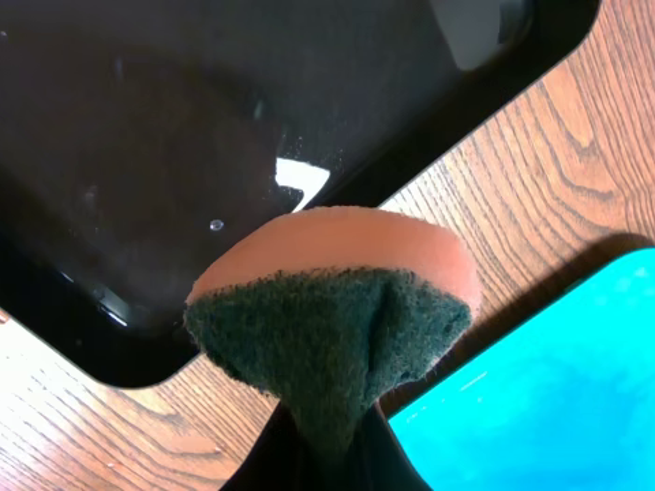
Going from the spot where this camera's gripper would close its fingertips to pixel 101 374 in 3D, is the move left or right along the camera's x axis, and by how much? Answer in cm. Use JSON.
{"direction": "left", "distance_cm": 9.7}

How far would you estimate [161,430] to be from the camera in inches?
9.89

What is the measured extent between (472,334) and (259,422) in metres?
0.140

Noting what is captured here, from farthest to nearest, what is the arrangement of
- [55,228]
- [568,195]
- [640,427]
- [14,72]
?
[640,427]
[568,195]
[55,228]
[14,72]

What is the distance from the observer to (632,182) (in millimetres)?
263

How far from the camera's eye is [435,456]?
0.982 ft

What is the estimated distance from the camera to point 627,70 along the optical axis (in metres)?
0.239

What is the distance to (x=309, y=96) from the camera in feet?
0.674

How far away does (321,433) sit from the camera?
7.1 cm

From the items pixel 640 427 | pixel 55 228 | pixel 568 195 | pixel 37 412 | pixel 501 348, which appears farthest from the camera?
pixel 640 427

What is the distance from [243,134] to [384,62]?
7.4 cm

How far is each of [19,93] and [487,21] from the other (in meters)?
0.210

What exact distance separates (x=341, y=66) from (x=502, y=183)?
0.111 meters

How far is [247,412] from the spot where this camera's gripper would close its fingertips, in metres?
0.182

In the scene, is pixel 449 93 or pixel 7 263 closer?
pixel 7 263

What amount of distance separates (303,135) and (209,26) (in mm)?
61

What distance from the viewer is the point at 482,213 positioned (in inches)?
9.80

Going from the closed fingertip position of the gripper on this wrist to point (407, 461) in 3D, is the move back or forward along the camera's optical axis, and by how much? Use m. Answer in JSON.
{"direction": "back", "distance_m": 0.033}

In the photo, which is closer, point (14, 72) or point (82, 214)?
point (14, 72)

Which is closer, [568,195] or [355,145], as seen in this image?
[355,145]

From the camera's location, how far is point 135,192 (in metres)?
0.204

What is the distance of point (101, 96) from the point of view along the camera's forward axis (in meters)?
0.188

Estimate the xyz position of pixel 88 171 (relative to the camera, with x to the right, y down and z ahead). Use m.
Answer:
(-0.107, -0.033, 0.196)

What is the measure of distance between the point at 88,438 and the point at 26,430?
0.100 feet

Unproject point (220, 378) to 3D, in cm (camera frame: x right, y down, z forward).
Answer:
(-6.0, 7.5, 24.9)

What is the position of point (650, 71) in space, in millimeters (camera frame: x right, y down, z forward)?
(178, -96, 242)

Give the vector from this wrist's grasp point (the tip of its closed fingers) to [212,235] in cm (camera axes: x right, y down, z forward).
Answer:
(-5.6, -3.9, 12.2)
